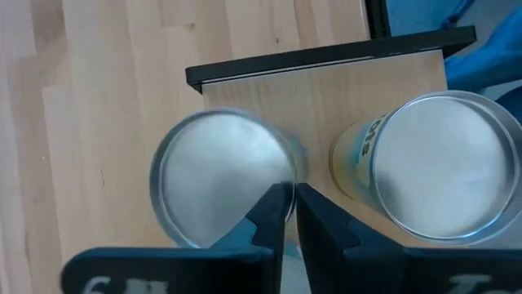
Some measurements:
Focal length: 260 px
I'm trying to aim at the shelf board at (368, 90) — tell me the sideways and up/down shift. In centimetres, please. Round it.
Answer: right 8cm, then up 3cm
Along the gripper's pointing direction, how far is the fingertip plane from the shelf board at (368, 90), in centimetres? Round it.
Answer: about 12cm
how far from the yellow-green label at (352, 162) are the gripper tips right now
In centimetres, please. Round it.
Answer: about 6cm
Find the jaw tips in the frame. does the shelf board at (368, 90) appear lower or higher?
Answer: higher
